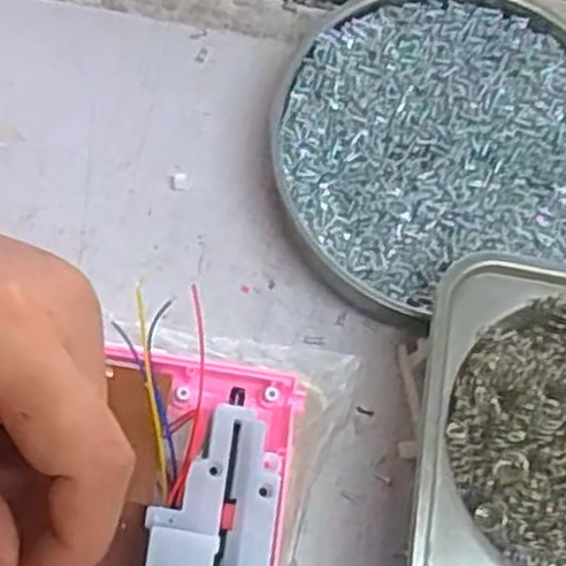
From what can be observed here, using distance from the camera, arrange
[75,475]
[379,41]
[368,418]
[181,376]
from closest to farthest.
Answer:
[75,475] < [181,376] < [368,418] < [379,41]

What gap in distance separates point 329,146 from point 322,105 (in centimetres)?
1.6

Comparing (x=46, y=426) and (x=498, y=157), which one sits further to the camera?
(x=498, y=157)

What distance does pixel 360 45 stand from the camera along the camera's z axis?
34.8cm

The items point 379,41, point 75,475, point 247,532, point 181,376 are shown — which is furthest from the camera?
point 379,41

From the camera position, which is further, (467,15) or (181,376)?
(467,15)

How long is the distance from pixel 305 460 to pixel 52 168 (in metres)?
0.15

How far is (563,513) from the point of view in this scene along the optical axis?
0.28 m

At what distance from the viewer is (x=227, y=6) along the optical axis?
37.2 cm

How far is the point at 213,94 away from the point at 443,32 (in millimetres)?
92

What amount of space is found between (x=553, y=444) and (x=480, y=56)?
0.16 m

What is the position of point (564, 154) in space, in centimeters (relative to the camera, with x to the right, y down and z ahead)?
(10.3, -4.6, 34.5)

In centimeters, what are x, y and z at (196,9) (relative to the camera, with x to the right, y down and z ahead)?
(-3.8, -11.2, 36.9)

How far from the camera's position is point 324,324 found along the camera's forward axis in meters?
0.33

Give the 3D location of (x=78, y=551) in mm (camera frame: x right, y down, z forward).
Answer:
(-49, 64, 193)

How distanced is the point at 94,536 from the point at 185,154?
0.608 ft

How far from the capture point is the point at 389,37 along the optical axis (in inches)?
13.88

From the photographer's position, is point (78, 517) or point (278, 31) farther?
point (278, 31)

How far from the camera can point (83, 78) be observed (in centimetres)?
34.9

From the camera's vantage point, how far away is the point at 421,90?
35.3 centimetres

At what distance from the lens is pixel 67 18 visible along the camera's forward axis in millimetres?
359

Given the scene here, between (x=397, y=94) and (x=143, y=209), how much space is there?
10.8cm

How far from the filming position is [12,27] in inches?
13.85
